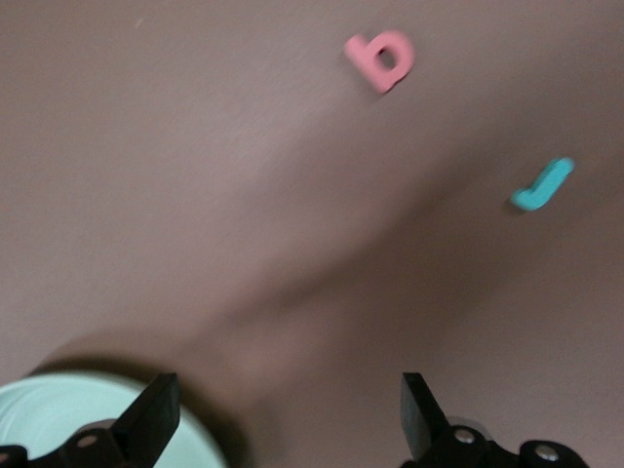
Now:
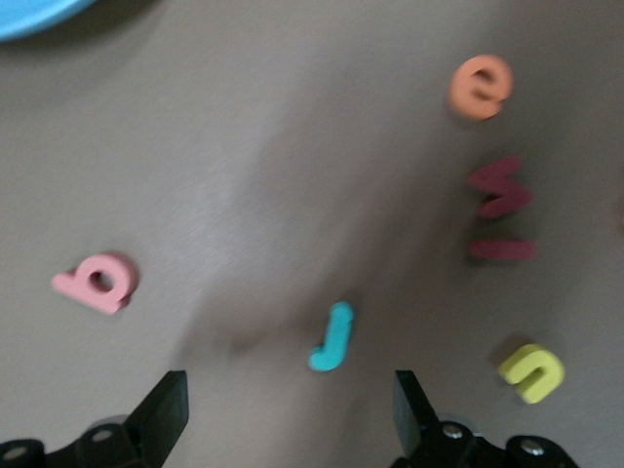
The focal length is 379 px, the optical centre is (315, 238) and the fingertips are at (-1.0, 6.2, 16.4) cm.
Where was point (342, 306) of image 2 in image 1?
[566, 160]
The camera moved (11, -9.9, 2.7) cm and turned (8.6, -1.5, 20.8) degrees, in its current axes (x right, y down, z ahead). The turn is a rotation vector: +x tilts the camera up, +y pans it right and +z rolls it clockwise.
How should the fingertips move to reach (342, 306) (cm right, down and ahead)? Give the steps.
Same point in image 1: (566, 160)
Lens distortion: small
With the camera's turn undone = (566, 160) rotated by (-8.6, 1.5, -20.8) degrees = (537, 132)
Parallax in x = 537 - 342 = 195 px
Pixels from centre = 537 - 315 = 222 px
Depth = (focal length * move right - pixels from centre * move ahead) / parallax = (379 * 11 - 222 * 2.7) / 195 = (4169 - 599.4) / 195 = 3569.6 / 195 = 18.3 cm
Right of the camera = (x - centre x) * depth / focal length = (342 - 315) * 18.3 / 379 = 1.3 cm
Down from the camera = (y - centre y) * depth / focal length = (306 - 238) * 18.3 / 379 = 3.3 cm
Offset = (right, down, depth) - fingertips = (1.3, 3.3, 18.3) - (-1.0, 6.2, 16.4) = (2.3, -2.9, 1.9) cm
Between the fingers? no
